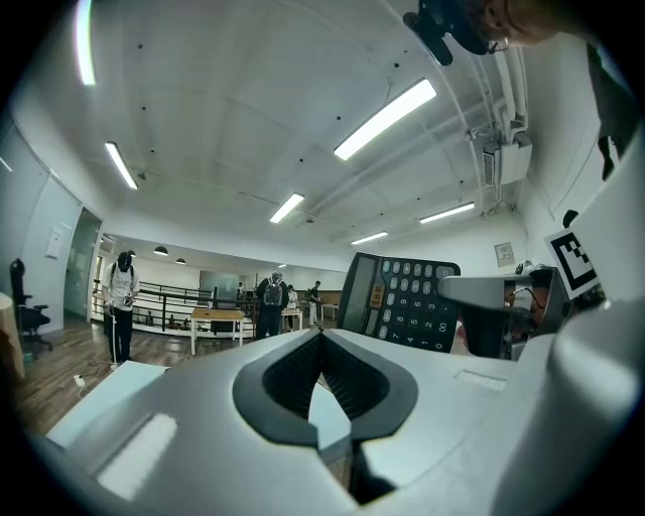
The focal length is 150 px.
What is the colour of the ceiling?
The ceiling is white.
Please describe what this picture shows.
The picture shows a wide-angle view from a gripper with dark jaws, with a calculator just beyond them and several people standing in a bright room in the background.
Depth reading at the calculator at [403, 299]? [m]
I'd say 0.17 metres.
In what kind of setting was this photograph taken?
It was taken in a large indoor room with a wood-look floor and bright ceiling lights.
